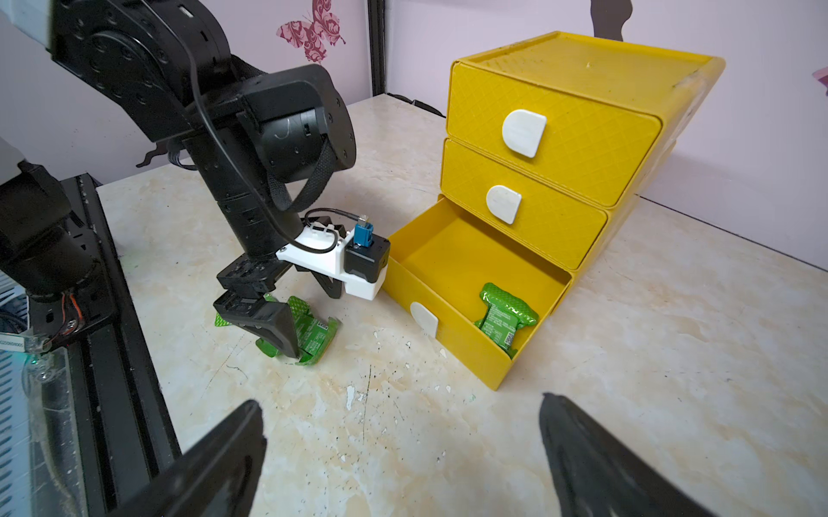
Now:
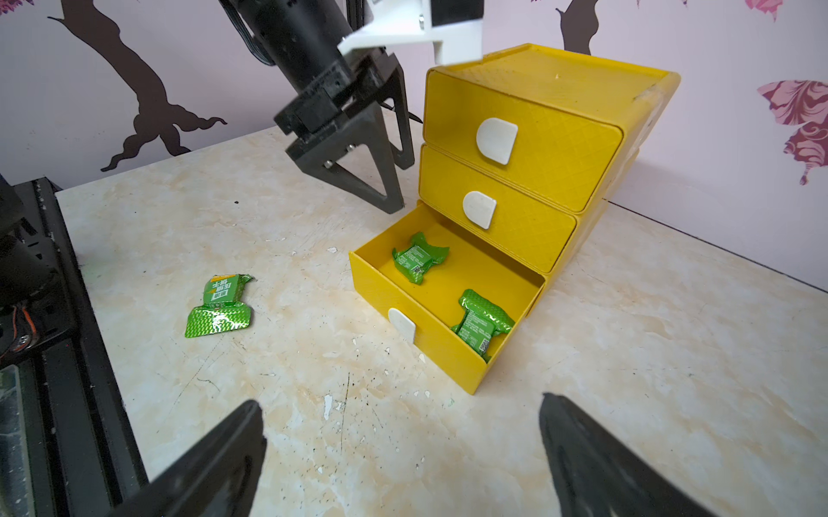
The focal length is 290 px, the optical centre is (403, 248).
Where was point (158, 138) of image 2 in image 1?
hidden
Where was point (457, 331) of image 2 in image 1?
[480, 325]
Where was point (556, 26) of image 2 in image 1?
[586, 12]
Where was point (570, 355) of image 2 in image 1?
[597, 355]
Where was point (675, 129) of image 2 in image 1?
[715, 119]
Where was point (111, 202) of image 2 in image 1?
[145, 196]
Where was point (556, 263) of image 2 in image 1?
[584, 259]
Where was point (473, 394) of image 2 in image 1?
[495, 390]
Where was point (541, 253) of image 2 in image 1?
[568, 250]
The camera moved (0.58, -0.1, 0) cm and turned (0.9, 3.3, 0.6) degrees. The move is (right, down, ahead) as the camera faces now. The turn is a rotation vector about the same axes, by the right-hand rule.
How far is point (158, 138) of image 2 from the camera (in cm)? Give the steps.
Same point in image 1: hidden, so can't triangulate
Depth ≈ 62.0 cm
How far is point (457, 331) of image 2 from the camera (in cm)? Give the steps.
Same point in image 1: (480, 325)
Lens distortion: small
With the camera's turn undone = (480, 325) rotated by (-0.9, -3.3, -0.6) degrees = (463, 328)
Disparity in x = 463 - 457 = 6 px, too small to triangulate
Depth ≈ 32.7 cm
